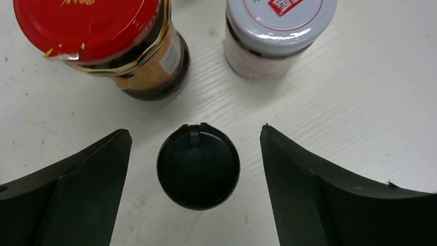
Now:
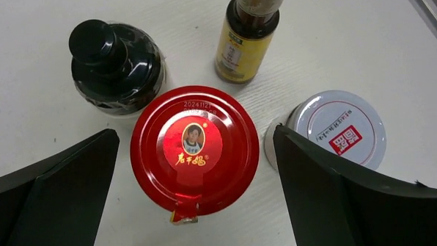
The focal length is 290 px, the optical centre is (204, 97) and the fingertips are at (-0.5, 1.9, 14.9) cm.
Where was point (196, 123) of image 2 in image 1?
out of view
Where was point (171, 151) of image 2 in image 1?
out of view
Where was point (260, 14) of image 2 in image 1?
out of view
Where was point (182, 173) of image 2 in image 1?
[68, 15]
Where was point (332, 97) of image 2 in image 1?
out of view
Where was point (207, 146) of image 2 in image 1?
out of view
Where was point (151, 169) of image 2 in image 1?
[35, 16]
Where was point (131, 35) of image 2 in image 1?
out of view
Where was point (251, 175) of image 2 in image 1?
[151, 12]
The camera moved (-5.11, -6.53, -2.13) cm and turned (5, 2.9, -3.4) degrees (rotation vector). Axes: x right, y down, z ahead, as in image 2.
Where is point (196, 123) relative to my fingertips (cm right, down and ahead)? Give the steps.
In image 1: out of view, so can't triangulate
Estimated depth: about 14.8 cm
Right of the camera = (x - centre x) * depth / focal length = (196 - 204) * 14.8 / 290 = -0.4 cm
Down from the camera = (y - centre y) * depth / focal length = (123 - 97) * 14.8 / 290 = 1.3 cm
Offset = (right, down, depth) - fingertips = (-0.4, 1.3, 14.8) - (-0.5, 1.9, 14.9) = (0.1, -0.6, -0.1) cm
If I closed now, would that point be between the fingertips? yes
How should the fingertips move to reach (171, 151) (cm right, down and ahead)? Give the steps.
In image 1: out of view, so can't triangulate
Estimated depth: about 14.5 cm
Right of the camera = (x - centre x) * depth / focal length = (171 - 204) * 14.5 / 290 = -1.6 cm
Down from the camera = (y - centre y) * depth / focal length = (151 - 97) * 14.5 / 290 = 2.7 cm
Offset = (right, down, depth) - fingertips = (-1.6, 2.7, 14.5) - (-0.5, 1.9, 14.9) = (-1.1, 0.8, -0.4) cm
If I closed now, would that point be between the fingertips? yes
